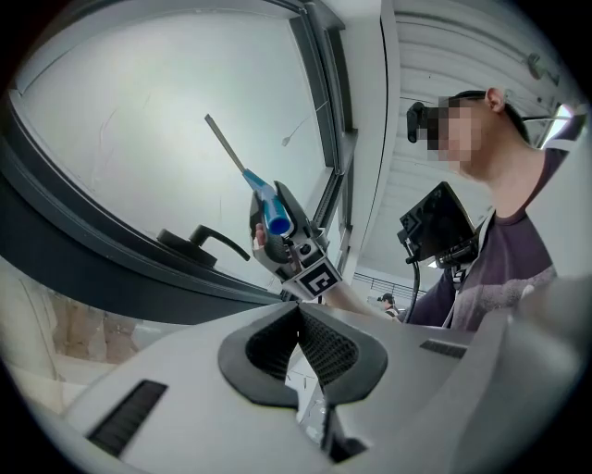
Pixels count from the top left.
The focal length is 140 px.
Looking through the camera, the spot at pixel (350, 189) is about 175 cm away.
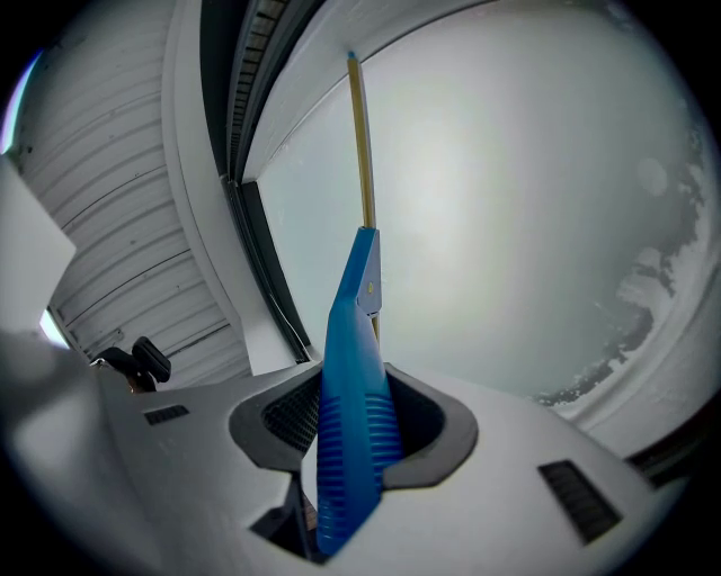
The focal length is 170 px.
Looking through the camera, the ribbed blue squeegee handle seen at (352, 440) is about 6 cm away.
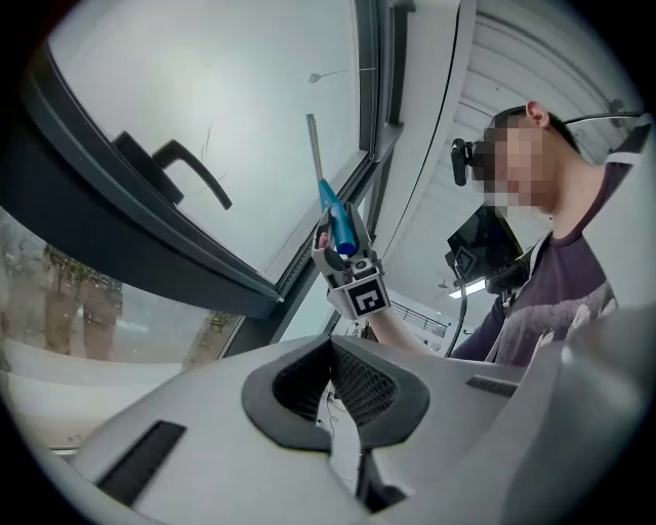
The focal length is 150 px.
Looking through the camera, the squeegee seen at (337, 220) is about 26 cm away.
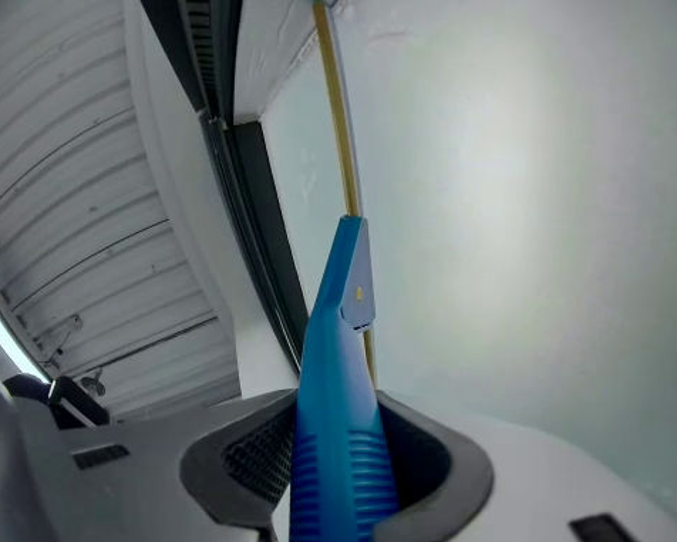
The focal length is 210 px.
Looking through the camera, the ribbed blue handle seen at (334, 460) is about 6 cm away.
